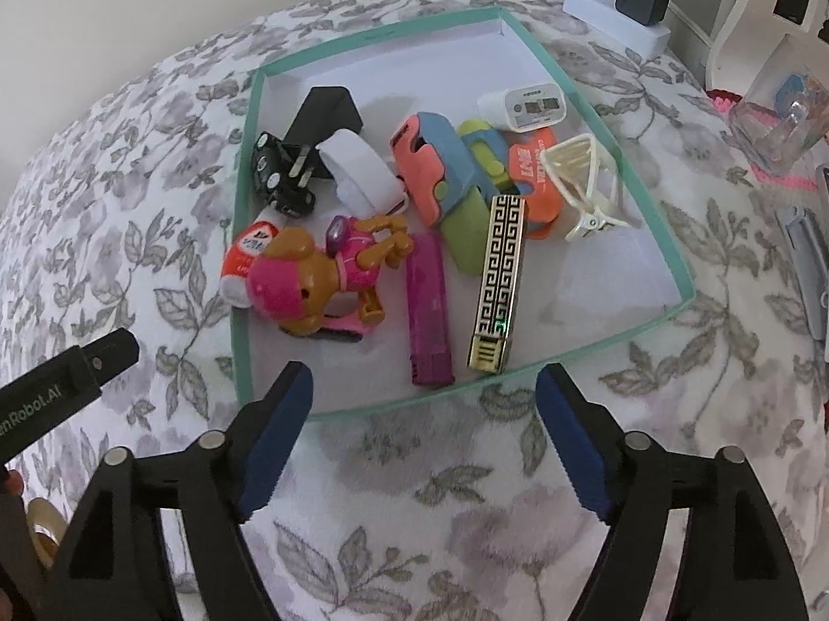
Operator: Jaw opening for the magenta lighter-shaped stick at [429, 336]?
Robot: about 1.9 cm
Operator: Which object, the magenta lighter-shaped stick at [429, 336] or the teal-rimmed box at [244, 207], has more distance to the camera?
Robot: the teal-rimmed box
